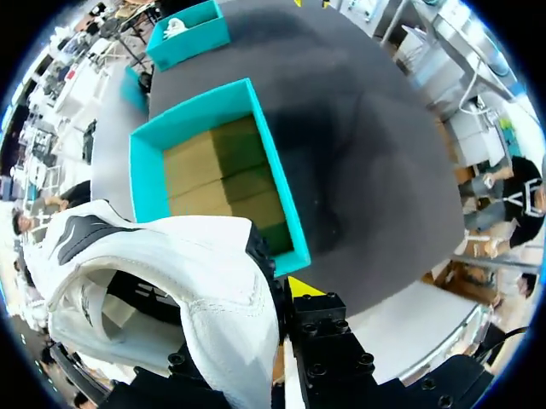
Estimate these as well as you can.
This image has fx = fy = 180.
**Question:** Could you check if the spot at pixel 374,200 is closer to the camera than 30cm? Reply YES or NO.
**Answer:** NO.

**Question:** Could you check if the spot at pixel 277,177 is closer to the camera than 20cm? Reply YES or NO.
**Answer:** NO.

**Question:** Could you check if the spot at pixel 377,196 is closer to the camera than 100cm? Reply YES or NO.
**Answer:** YES.

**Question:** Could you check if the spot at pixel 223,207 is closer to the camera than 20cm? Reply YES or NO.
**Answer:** NO.

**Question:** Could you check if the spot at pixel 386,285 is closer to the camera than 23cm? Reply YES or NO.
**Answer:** NO.

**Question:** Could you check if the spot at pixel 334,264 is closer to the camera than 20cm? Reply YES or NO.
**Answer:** NO.

